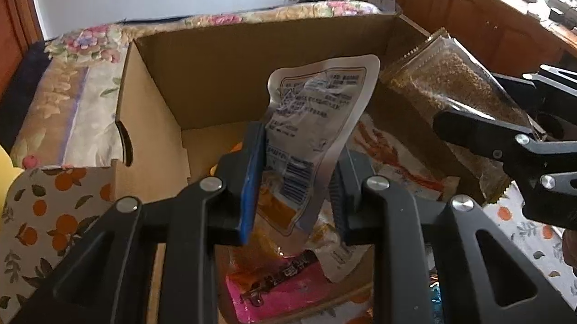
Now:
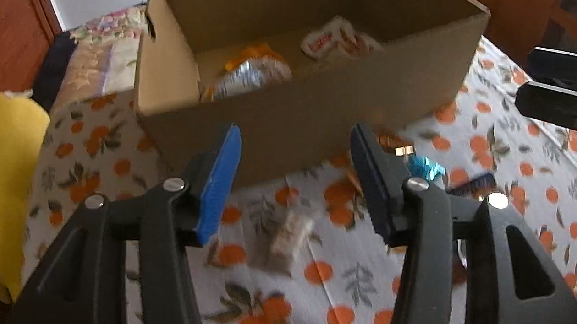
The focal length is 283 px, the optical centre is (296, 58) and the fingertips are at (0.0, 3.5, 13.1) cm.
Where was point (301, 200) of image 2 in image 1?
out of view
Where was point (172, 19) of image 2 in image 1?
[154, 93]
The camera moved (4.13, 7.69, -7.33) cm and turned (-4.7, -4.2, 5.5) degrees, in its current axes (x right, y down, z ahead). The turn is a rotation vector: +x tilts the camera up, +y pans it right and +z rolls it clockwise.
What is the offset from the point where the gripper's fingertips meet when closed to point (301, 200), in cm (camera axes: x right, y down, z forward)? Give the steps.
Match in image 1: out of view, so can't triangulate
Depth by eye ≈ 21.8 cm
Right of the camera ≈ 0.4 cm
Down from the camera ≈ 12.0 cm
Offset = (right, down, depth) − fingertips = (0.4, 12.0, 21.8) − (0.0, 3.5, 13.1) = (0.4, 8.5, 8.7) cm
Between the fingers? no
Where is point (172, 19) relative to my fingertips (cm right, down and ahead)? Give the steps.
Match in image 1: (154, 93)
Lens distortion: too large to triangulate
Depth by eye ≈ 32.4 cm
Right of the camera ≈ -15.4 cm
Down from the camera ≈ -4.8 cm
Offset = (right, down, depth) − fingertips = (-15.4, -4.8, 32.4) − (0.0, 3.5, 13.1) = (-15.4, -8.3, 19.3) cm
Between the fingers? no
